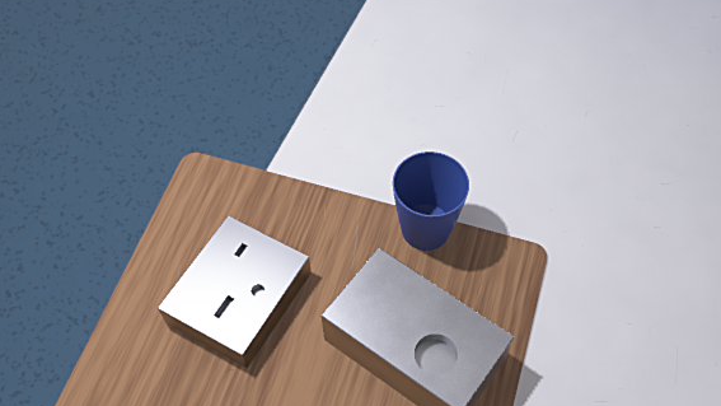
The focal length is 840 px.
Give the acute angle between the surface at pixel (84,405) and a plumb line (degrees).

Around 90 degrees.

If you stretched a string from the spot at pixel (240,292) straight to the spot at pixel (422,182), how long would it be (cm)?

Around 14.3 cm.

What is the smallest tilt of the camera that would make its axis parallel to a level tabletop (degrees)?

Around 59 degrees.

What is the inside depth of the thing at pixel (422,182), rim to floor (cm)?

Around 5.4 cm.

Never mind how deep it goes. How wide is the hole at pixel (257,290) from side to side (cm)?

Around 0.9 cm.

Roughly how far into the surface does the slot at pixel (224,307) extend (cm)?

Around 0.8 cm.

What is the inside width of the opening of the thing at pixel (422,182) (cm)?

Around 4.7 cm.

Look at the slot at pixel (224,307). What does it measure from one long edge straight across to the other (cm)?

Around 0.6 cm.

